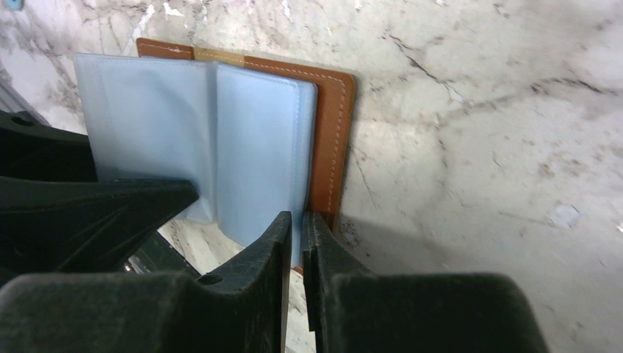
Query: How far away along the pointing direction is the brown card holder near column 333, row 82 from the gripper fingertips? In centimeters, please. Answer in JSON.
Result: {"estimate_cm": 2.9}
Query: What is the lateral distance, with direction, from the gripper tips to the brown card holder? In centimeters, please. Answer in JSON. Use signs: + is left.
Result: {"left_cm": -1.5}
